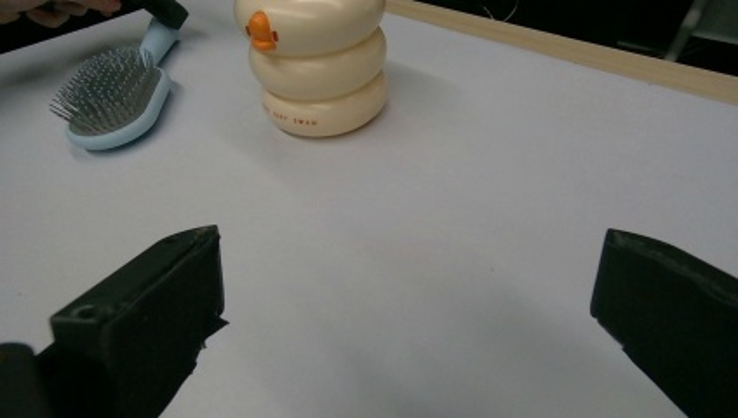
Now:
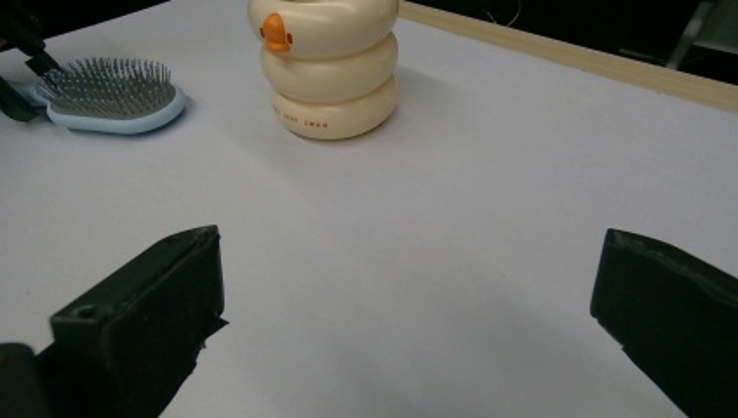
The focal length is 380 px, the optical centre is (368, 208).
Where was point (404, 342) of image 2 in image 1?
[393, 339]
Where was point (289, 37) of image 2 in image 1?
[275, 35]
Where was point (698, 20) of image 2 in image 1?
[697, 10]
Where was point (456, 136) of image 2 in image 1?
[448, 132]
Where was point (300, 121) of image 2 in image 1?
[289, 119]
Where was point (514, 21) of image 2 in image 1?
[511, 16]
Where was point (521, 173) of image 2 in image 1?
[512, 167]
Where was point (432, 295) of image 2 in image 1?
[421, 291]
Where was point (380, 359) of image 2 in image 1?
[368, 357]
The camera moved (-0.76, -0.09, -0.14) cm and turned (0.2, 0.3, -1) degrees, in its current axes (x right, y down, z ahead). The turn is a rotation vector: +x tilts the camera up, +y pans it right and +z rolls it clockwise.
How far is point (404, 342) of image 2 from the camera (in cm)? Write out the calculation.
Same point in image 1: (393, 339)
Lens distortion: small
With the camera's turn undone = (393, 339) rotated by (-0.2, -0.3, 1) degrees = (389, 341)
Parallax in x = 389 - 404 = -15 px
Pixels from centre = 389 - 368 = 21 px
Depth = (focal length * move right - pixels from centre * move ahead) / parallax = (380 * (-0.76) - 21 * (-0.14)) / (-15) = (-288.8 - (-2.94)) / (-15) = -285.86 / (-15) = 19.1 cm
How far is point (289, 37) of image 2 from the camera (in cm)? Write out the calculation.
Same point in image 1: (275, 35)
Lens distortion: small
With the camera's turn undone = (275, 35) rotated by (-0.2, -0.3, 1) degrees = (276, 35)
Parallax in x = 276 - 289 = -13 px
Pixels from centre = 276 - 368 = -92 px
Depth = (focal length * move right - pixels from centre * move ahead) / parallax = (380 * (-0.76) - (-92) * (-0.14)) / (-13) = (-288.8 - 12.88) / (-13) = -301.68 / (-13) = 23.2 cm
